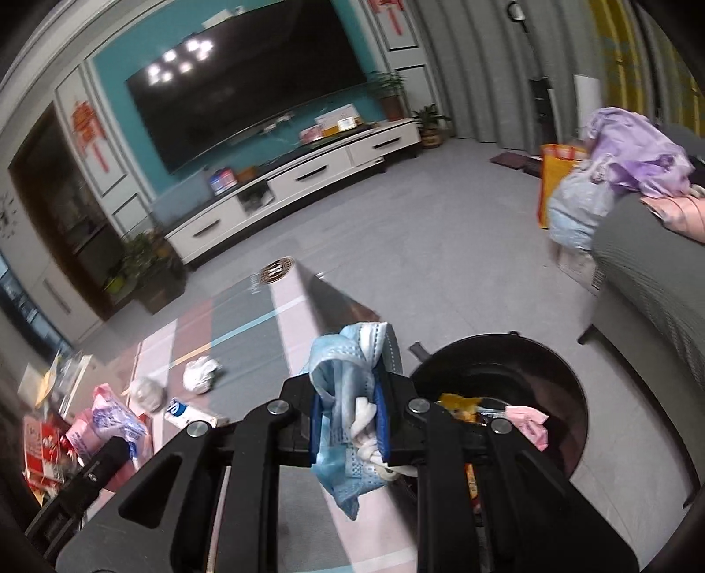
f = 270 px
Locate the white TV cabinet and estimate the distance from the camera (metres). (309, 181), 1.78 meters
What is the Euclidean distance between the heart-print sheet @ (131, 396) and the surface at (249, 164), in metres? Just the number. Not visible.
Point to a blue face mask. (348, 388)
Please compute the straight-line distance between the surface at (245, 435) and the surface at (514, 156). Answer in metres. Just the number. 2.14
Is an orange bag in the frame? Yes.
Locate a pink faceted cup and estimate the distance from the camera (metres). Pink faceted cup not found.
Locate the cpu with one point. No cpu in this image.
